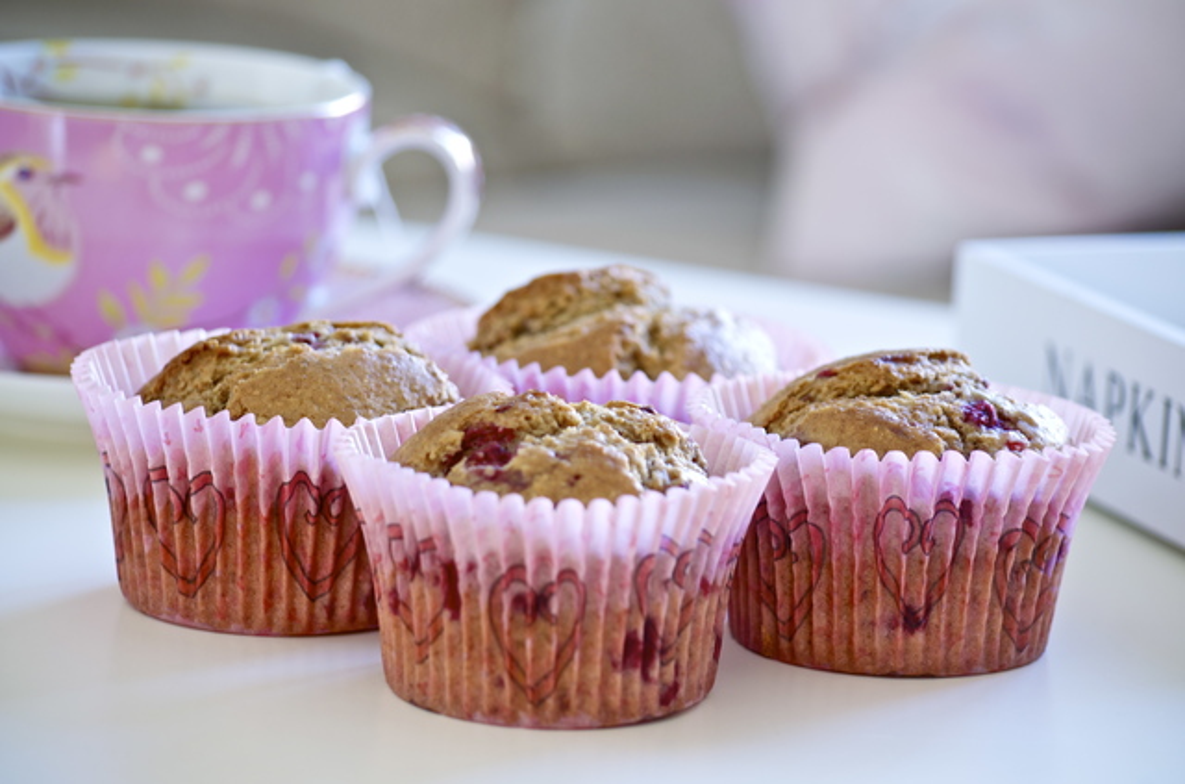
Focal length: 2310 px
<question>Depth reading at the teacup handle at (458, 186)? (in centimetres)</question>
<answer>58.2 cm.</answer>
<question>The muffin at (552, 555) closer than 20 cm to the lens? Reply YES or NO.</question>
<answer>NO.</answer>
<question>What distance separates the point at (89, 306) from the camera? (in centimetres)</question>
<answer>53.1 cm.</answer>
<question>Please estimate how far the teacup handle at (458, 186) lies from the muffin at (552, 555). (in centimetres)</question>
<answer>20.7 cm.</answer>
